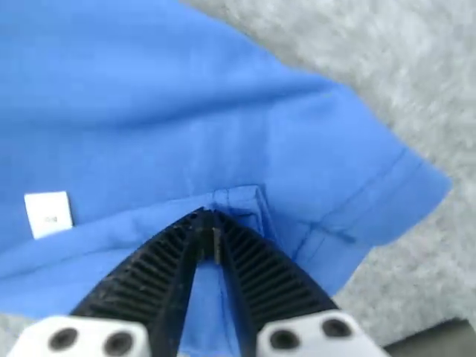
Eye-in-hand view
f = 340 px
Query: Tell me the width of the small white tag at (48, 212) in the real world. Roughly is fine.
Result: 0.02m
Query: Could you estimate how far the small white tag at (48, 212) is from the camera? Roughly is fine.
Result: 0.14m
